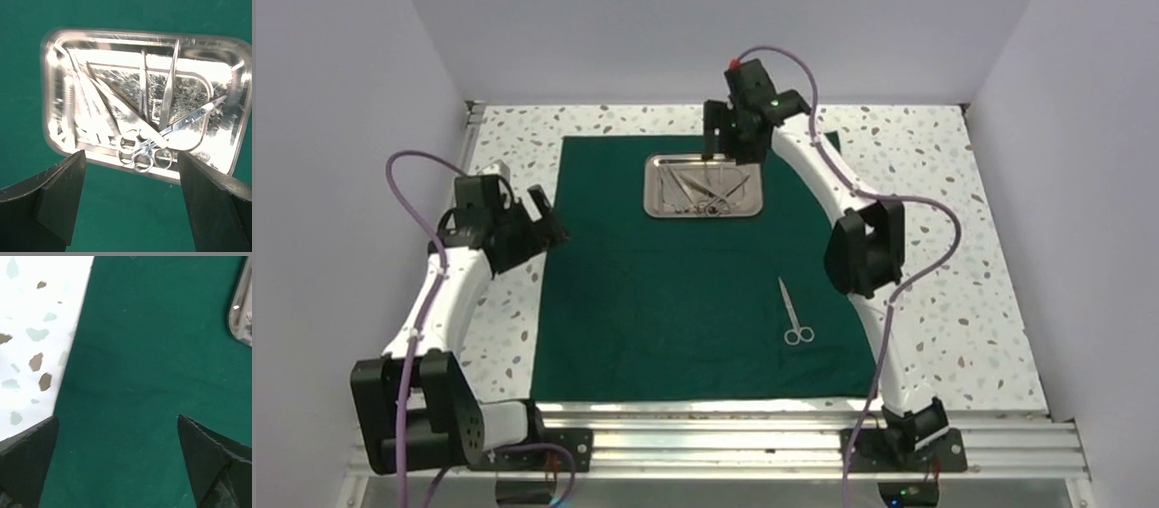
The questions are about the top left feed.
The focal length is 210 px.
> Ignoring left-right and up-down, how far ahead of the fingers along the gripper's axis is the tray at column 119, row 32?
6.1 in
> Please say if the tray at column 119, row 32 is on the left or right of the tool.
left
